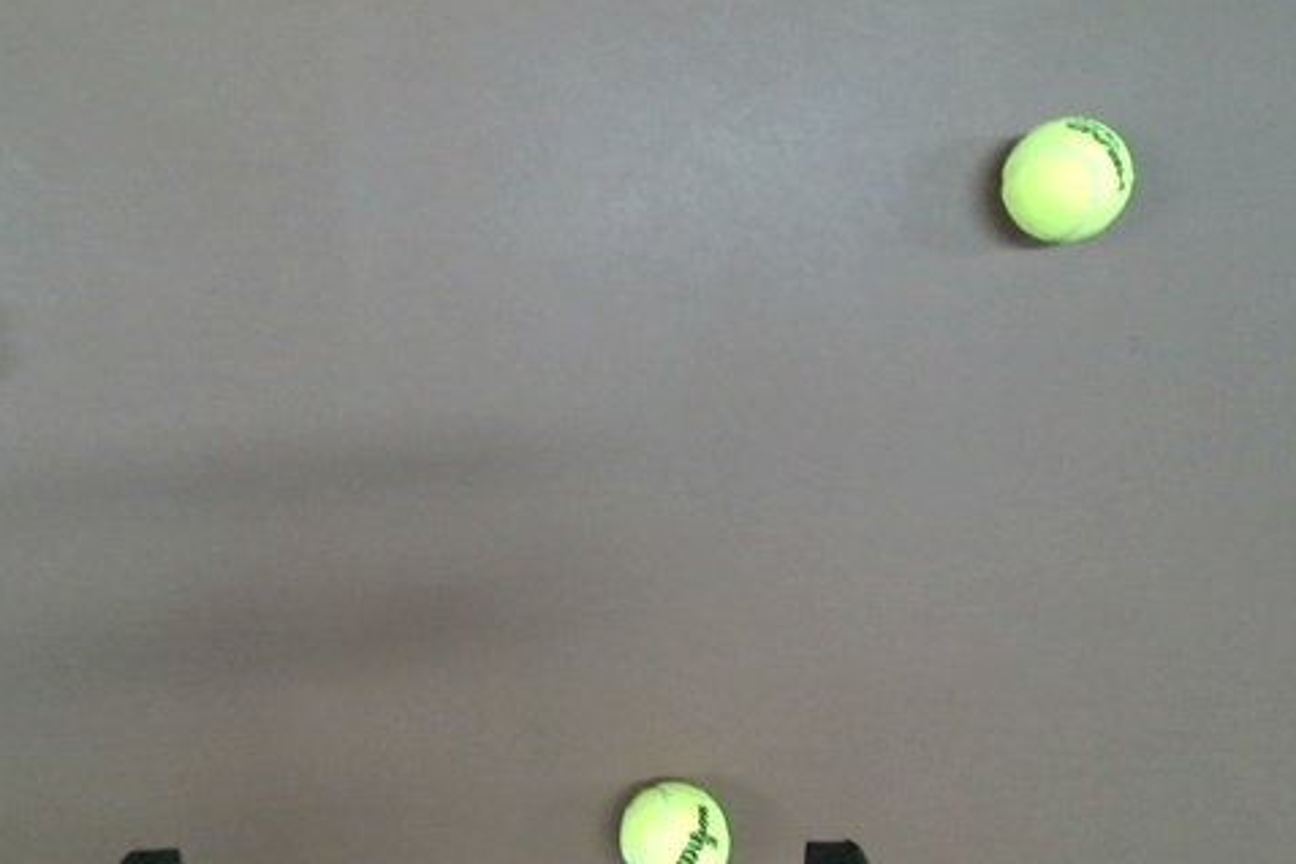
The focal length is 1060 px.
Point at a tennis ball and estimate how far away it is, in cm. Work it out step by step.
Pixel: (1069, 167)
Endpoints: (1067, 118), (1067, 240)
Apparent size = 240 − 118 = 122 px
Real size ≈ 6.6 cm
Distance from the camera = focal length × real size / apparent size = 1060 × 6.6 / 122 = 57.3 cm
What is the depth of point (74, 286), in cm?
63.5
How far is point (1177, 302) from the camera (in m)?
0.631
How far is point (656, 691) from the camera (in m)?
0.682
